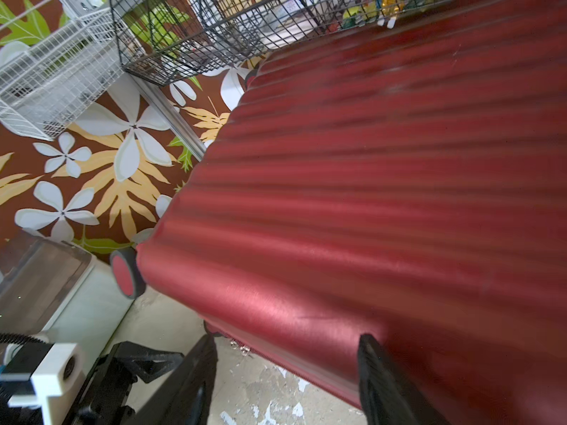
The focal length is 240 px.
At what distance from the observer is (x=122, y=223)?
68.7 centimetres

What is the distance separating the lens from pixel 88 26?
535 millimetres

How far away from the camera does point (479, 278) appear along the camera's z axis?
0.101m

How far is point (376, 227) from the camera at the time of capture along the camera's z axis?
128 mm

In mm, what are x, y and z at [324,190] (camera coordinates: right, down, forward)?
(27, -14, 155)

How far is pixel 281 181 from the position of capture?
17.7cm

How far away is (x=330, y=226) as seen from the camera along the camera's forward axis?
0.141m

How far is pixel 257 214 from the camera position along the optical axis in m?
0.172

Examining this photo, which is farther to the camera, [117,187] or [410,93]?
[117,187]

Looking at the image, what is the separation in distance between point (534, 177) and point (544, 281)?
4.4 cm

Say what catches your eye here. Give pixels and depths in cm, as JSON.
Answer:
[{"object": "suitcase", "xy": [387, 184], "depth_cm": 13.6}]

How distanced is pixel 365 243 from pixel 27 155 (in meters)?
0.725

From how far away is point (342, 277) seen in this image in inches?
4.98

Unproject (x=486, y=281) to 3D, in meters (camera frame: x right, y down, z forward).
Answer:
(0.085, 0.027, 0.099)

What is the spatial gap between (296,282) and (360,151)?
89 mm

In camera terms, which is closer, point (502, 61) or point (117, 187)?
point (502, 61)

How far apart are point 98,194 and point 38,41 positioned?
0.321 m
